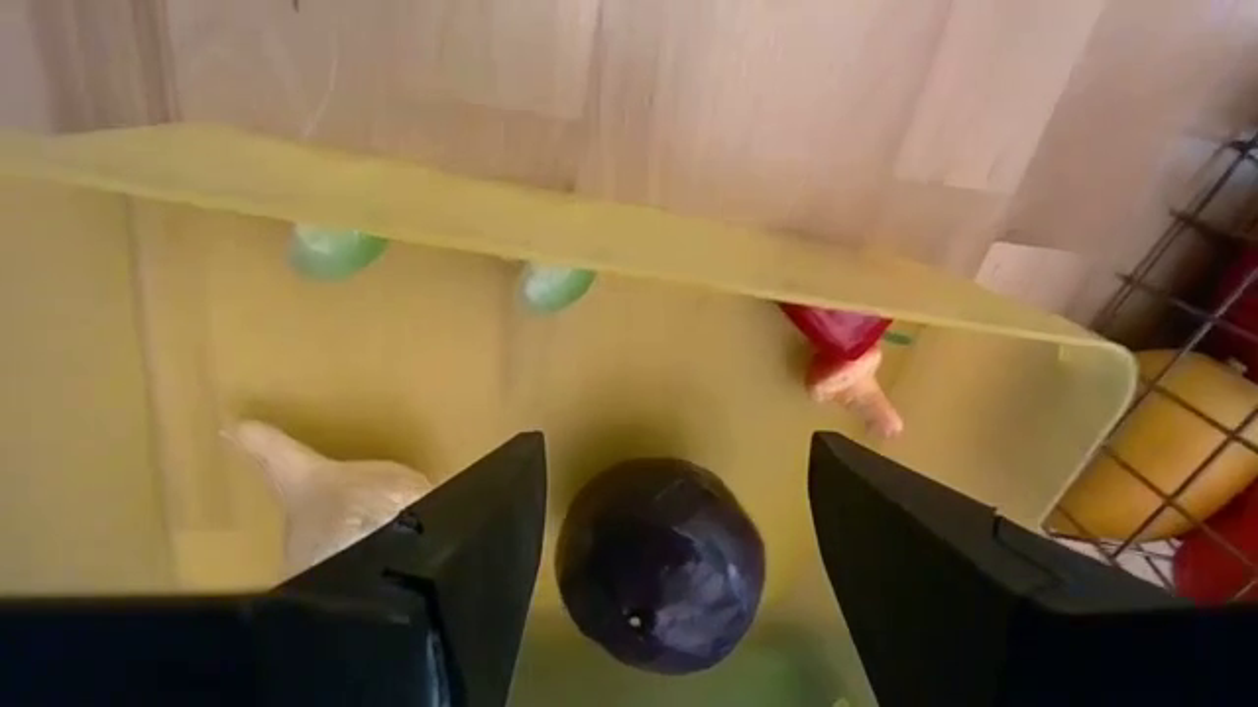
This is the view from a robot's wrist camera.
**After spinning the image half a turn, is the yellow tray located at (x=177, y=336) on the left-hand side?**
no

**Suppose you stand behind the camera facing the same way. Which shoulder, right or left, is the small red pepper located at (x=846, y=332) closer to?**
right

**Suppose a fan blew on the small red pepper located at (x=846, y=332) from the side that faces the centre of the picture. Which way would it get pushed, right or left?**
right

